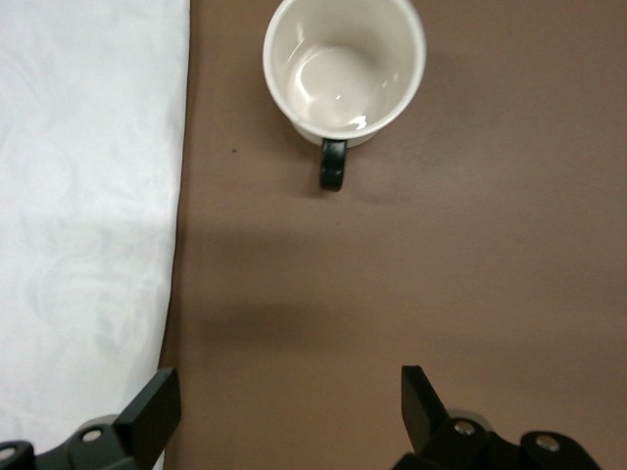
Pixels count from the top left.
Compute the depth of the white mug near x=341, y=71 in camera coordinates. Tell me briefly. About 300 mm.
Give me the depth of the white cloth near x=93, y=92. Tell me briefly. 309 mm, roughly.
